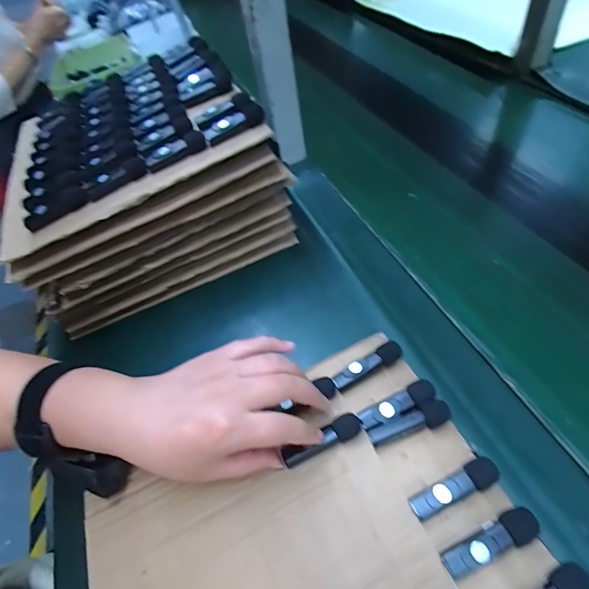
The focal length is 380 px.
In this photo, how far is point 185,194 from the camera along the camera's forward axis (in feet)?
1.26

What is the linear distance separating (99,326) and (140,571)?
27.3 centimetres

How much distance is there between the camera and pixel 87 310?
43.3 cm

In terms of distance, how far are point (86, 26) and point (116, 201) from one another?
1301mm

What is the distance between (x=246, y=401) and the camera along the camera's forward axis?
9.97 inches

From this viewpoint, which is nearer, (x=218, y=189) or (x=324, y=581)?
(x=324, y=581)

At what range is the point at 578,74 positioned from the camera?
2.028 ft

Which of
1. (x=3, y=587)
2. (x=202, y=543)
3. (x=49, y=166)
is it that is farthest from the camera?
(x=49, y=166)

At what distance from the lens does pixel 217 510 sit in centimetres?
29.1

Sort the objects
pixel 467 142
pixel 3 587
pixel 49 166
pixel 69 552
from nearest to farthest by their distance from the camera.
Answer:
pixel 69 552 < pixel 3 587 < pixel 49 166 < pixel 467 142

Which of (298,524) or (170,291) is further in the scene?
(170,291)

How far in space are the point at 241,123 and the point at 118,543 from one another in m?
0.38

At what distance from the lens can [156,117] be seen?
42.4 cm

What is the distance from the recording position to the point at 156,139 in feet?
1.31

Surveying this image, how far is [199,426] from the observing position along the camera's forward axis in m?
0.24

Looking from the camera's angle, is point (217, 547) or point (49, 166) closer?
point (217, 547)

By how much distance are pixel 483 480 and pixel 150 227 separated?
14.32 inches

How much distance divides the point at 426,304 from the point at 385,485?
0.19 m

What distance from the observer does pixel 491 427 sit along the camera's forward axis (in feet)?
1.03

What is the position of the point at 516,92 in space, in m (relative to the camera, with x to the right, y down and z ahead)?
(0.407, -0.372, 0.697)

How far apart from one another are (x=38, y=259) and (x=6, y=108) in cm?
96.9

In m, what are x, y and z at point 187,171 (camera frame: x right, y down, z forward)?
(-0.108, -0.124, 0.383)

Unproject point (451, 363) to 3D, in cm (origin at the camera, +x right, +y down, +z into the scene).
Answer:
(15.1, 6.6, 36.3)
